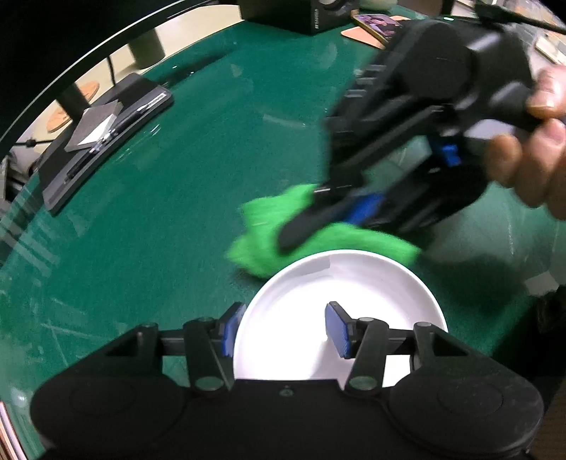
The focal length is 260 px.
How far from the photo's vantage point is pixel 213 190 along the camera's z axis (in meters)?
0.22

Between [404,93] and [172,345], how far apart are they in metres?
0.14

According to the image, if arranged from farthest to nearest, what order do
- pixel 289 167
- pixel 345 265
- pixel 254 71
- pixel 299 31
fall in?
pixel 299 31, pixel 254 71, pixel 289 167, pixel 345 265

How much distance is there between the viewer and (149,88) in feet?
0.92

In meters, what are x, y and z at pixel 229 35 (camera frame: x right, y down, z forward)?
(-0.105, -0.383, 0.359)

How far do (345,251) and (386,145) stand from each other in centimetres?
6.1

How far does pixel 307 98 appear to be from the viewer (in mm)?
261

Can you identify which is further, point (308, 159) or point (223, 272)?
point (308, 159)

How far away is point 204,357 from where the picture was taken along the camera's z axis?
7.0cm

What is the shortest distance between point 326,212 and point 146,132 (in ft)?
0.85

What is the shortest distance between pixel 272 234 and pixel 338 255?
0.126 feet

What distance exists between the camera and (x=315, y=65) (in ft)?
0.95

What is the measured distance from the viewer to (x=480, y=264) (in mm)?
176

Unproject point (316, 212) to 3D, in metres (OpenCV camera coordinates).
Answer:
(0.015, -0.017, 0.137)

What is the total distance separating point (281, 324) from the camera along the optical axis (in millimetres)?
143

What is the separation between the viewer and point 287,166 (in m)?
0.22

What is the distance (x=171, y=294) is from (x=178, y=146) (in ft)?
0.51

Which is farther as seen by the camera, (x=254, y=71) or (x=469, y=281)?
(x=254, y=71)

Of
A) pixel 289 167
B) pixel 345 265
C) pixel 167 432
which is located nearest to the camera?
pixel 167 432

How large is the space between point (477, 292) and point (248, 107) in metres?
0.29

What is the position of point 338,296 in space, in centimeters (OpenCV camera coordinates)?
(3.0, 3.1, 15.2)

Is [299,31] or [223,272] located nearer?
[223,272]

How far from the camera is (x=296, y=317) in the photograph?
146 mm
